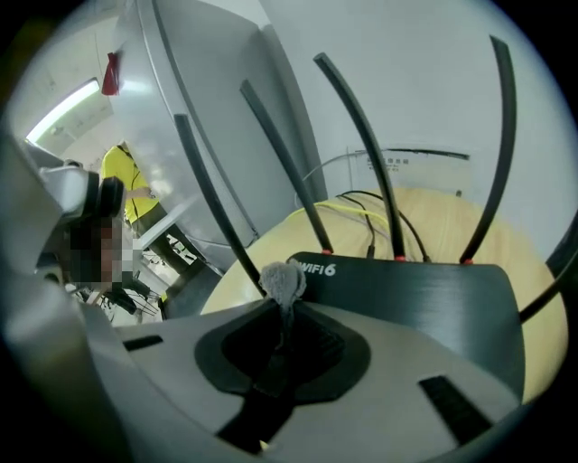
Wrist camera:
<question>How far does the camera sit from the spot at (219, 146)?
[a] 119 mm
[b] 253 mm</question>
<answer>b</answer>
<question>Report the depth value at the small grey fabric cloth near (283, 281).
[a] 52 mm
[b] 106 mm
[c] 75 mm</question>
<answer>b</answer>
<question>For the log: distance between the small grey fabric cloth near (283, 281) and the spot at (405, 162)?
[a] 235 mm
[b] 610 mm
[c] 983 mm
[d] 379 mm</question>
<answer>d</answer>
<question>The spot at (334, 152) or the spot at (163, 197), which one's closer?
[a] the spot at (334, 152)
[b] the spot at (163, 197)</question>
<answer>a</answer>
